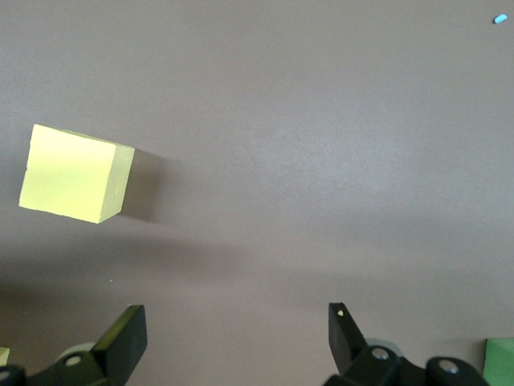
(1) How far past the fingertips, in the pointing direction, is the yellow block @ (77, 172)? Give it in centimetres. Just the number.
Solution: 8.3
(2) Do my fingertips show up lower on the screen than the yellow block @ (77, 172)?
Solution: yes
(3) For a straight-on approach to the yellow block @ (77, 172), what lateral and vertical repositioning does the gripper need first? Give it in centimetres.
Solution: left by 12.8, up by 6.7
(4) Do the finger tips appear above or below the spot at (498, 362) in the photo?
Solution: above
